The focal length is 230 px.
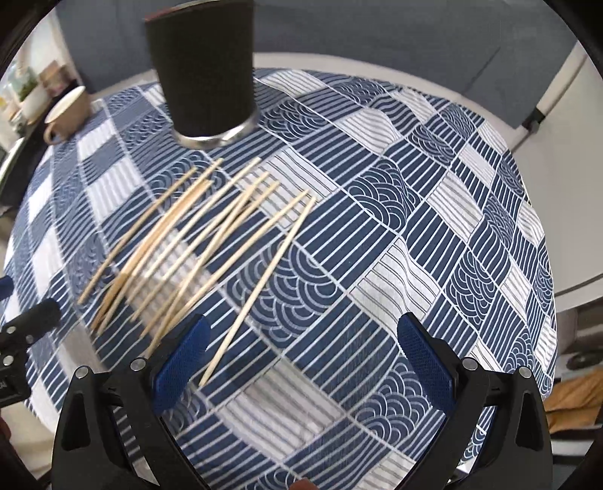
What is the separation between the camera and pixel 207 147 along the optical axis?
229 millimetres

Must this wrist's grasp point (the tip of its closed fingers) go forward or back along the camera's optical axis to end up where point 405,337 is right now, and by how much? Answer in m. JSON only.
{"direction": "back", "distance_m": 0.028}

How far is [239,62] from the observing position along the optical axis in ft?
0.524

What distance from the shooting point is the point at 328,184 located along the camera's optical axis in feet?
0.743

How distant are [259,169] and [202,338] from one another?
0.584ft

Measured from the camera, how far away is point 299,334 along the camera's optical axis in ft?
0.576

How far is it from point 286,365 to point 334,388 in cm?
4.4

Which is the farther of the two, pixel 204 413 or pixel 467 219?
pixel 467 219

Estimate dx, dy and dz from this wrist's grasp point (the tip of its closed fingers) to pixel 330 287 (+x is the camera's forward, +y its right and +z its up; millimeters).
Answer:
(62, 24, 6)

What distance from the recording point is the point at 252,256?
19.3 cm

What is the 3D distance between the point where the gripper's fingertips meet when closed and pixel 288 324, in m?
0.054

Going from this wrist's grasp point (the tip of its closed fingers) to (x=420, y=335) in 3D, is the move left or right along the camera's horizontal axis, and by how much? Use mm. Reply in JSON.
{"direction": "right", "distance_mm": 51}

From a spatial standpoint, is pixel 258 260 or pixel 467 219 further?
pixel 467 219

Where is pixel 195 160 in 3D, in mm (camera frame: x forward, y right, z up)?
(223, -116, 100)

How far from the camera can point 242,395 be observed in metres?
0.153

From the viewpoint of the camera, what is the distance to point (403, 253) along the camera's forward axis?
208 millimetres

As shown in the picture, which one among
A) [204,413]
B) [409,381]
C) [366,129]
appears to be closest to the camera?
[204,413]

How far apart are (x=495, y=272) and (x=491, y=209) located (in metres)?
0.099

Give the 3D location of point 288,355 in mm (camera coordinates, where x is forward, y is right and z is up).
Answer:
(169, -10, -82)

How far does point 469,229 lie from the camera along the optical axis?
0.758 feet

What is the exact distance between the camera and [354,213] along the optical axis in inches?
8.58

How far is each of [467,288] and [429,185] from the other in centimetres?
13.0

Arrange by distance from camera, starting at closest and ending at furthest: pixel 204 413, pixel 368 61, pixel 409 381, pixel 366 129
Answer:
pixel 204 413 → pixel 409 381 → pixel 366 129 → pixel 368 61

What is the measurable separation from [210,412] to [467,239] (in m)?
0.318

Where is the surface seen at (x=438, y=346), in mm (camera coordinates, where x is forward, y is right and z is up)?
(77, 56, -39)

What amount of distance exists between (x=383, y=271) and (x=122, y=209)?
27.7cm

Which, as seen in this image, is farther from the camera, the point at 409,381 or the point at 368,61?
the point at 368,61
